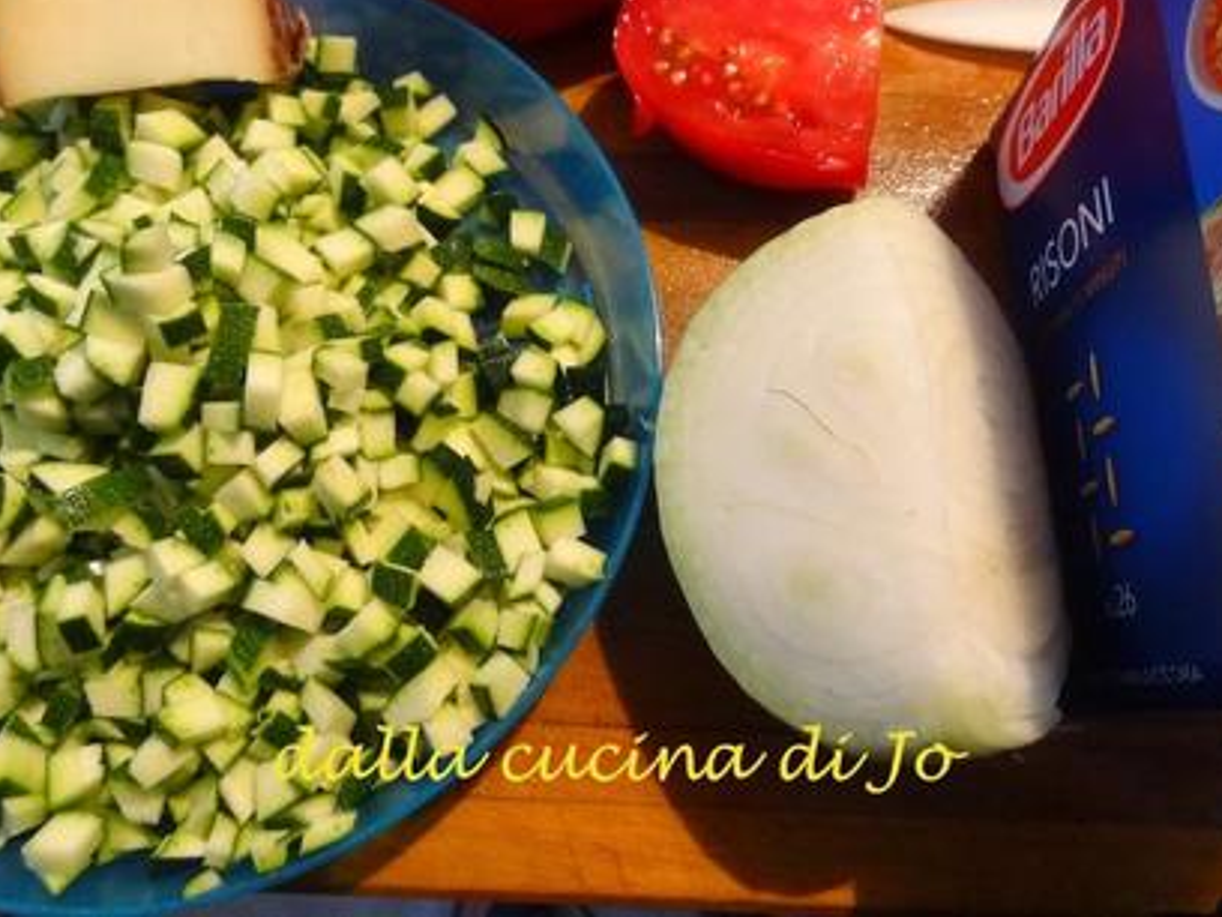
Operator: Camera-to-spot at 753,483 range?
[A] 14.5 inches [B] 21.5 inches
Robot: A
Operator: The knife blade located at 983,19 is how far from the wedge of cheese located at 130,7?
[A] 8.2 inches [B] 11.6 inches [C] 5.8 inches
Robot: A
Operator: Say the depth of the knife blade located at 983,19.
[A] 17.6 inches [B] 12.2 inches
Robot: A
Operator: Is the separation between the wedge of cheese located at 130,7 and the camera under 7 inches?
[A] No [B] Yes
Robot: A
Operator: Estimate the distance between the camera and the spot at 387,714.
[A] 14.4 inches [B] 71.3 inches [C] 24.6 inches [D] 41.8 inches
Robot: A
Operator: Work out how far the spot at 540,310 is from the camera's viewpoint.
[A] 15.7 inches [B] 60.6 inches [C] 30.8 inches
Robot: A
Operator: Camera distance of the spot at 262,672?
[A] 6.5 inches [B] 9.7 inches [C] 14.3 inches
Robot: C
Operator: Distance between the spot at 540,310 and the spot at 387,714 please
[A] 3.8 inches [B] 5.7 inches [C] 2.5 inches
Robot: A
